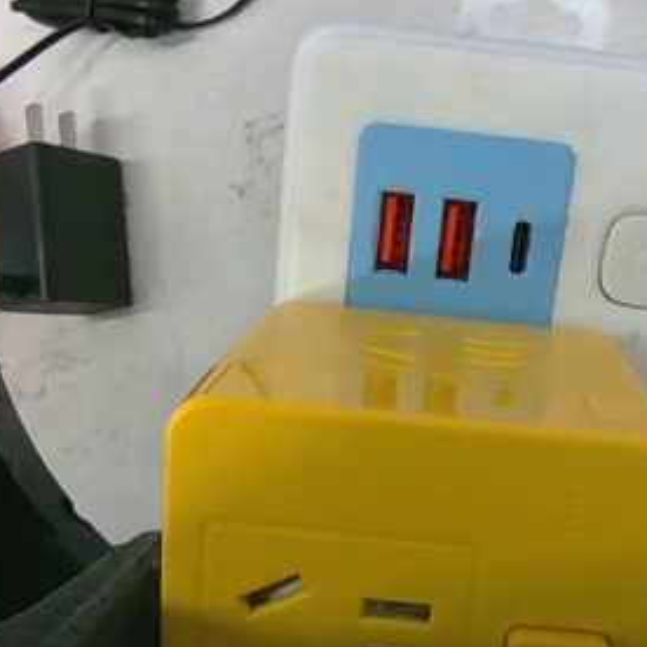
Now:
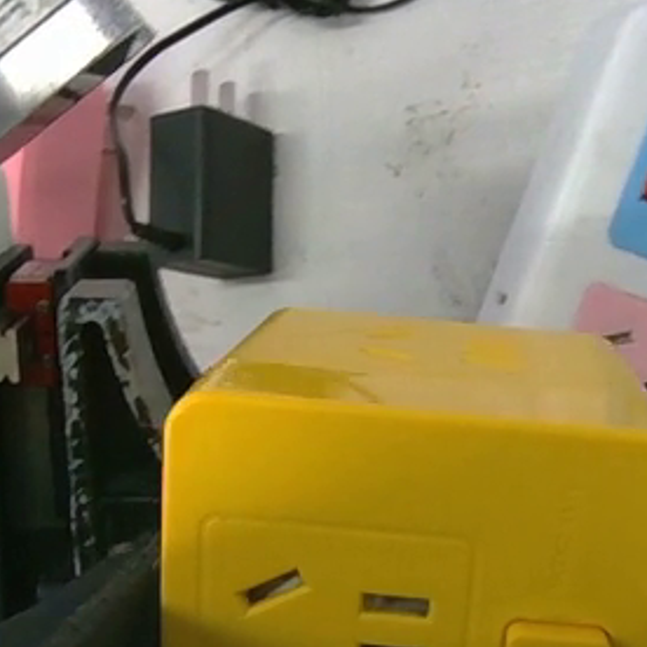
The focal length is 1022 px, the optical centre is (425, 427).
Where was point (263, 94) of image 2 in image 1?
[106, 121]
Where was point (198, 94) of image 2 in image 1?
[33, 129]
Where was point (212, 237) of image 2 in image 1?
[58, 279]
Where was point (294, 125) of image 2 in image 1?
[139, 150]
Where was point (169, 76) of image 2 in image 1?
[14, 107]
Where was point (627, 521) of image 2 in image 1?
moved
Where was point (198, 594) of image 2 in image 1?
moved
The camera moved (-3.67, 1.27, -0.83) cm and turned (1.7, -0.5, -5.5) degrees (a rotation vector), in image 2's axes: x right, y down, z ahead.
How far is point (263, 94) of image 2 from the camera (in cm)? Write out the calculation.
Same point in image 1: (106, 121)
Lens distortion: small
Without the rotation = (106, 121) rotated by (-1.7, 0.5, 5.5) degrees = (147, 126)
Shift in x = 147 - 263 = -116 px
Pixels from centre = 147 - 425 = -278 px
Depth = (focal length · move right - pixels from centre · move ahead) / shift = (1022 · (-3.67) - (-278) · (-0.83)) / (-116) = (-3750.74 - 230.74) / (-116) = -3981.48 / (-116) = 34.3 cm
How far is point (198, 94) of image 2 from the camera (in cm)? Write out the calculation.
Same point in image 1: (33, 129)
Lens distortion: small
Without the rotation = (33, 129) rotated by (-1.7, 0.5, 5.5) degrees = (75, 127)
Shift in x = 75 - 198 = -123 px
Pixels from centre = 75 - 425 = -350 px
Depth = (focal length · move right - pixels from centre · move ahead) / shift = (1022 · (-3.67) - (-350) · (-0.83)) / (-123) = (-3750.74 - 290.5) / (-123) = -4041.24 / (-123) = 32.9 cm
